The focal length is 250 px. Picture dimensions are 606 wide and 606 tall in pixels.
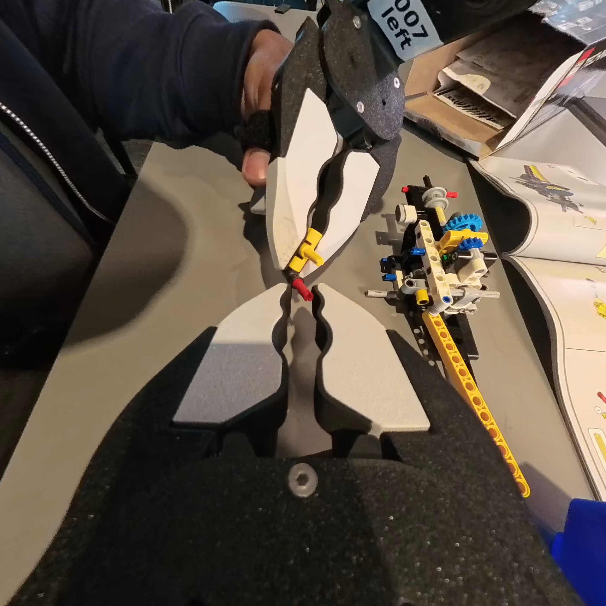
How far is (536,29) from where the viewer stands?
1.129ft

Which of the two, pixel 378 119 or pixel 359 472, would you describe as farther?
pixel 378 119

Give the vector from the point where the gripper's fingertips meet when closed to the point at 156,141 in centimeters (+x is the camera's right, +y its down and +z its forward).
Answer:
(-15.8, -16.6, 13.0)

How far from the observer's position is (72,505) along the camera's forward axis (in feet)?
0.161

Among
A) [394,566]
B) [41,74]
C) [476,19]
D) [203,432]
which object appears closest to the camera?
[394,566]

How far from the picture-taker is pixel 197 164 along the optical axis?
25.7 cm

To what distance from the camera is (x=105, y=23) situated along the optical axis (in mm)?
219

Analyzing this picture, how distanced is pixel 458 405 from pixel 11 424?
0.738ft

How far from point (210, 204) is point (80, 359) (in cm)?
15.4

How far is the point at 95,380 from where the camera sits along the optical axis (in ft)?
0.504

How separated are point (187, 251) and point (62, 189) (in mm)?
95

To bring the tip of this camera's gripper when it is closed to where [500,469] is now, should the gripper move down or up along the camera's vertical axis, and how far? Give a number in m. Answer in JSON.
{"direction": "down", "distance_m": 0.045}

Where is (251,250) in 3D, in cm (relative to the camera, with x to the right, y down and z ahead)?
(-4.3, -4.4, 21.1)

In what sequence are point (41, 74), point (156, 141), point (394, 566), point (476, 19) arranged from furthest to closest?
point (156, 141) > point (41, 74) > point (476, 19) > point (394, 566)

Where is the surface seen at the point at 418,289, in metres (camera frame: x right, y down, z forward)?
(0.077, -0.009, 0.169)

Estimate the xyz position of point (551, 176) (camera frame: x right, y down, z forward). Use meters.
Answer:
(0.267, -0.135, 0.273)

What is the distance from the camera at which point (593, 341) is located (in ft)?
0.576

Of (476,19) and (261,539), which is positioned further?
(476,19)

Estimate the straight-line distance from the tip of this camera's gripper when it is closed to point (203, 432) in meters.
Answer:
0.095

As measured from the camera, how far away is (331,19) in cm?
13.1

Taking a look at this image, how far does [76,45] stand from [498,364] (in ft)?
1.436

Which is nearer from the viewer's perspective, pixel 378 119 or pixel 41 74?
pixel 378 119

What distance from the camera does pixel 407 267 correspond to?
0.661 ft

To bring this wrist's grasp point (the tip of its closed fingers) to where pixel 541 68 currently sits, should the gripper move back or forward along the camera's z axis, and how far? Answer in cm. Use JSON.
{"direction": "forward", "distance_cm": 17.3}

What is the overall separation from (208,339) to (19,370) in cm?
15.5

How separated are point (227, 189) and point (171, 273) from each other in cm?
10.3

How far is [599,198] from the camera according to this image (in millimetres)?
234
